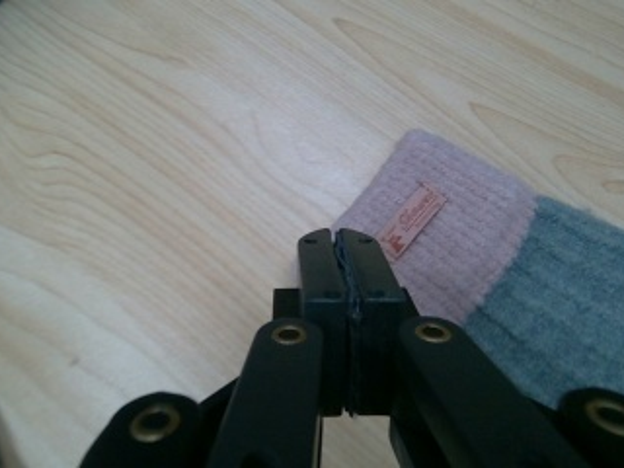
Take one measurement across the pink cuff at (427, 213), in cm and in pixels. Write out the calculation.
Actual span: about 6.0 cm
Opposite edges: (377, 174), (502, 271)
Span in pixels = sqrt((502 - 377)^2 + (271 - 174)^2) = 158 px
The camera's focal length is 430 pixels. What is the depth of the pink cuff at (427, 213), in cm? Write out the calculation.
Distance from the camera = focal length * actual span / span in pixels = 430 * 6.0 / 158 = 16.3 cm
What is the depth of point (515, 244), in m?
0.156
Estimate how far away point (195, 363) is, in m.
0.154
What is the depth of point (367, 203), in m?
0.170
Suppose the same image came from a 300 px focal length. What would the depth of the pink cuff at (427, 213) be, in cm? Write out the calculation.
Distance from the camera = focal length * actual span / span in pixels = 300 * 6.0 / 158 = 11.4 cm
